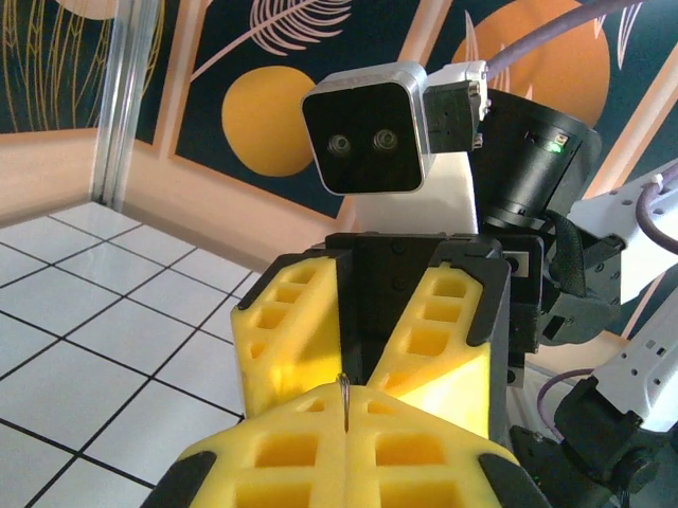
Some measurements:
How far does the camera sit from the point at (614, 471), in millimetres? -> Around 392 mm.
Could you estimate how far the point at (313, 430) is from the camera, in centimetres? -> Around 7.1 cm.
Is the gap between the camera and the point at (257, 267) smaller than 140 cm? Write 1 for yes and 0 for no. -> 1
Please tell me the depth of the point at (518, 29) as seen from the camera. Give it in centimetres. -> Around 59.6 cm.
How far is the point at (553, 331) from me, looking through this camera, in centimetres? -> Around 24.6 cm.
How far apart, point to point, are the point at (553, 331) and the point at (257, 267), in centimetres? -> Around 59.8 cm.
